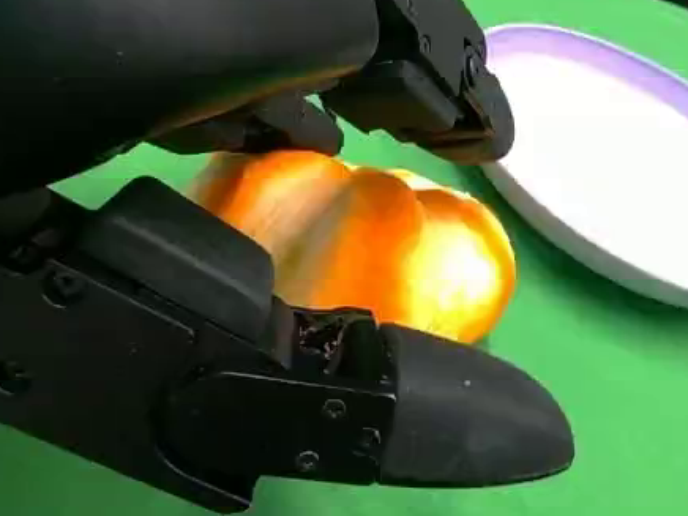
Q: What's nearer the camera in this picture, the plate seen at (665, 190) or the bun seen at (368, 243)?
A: The bun.
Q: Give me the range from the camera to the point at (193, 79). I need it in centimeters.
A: 6.8 cm.
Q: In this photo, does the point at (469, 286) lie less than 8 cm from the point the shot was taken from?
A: No.
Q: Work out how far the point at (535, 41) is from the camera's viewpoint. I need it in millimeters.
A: 331 mm.
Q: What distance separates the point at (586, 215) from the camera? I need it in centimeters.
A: 26.7 cm.
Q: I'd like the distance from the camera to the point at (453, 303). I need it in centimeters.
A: 16.0 cm.
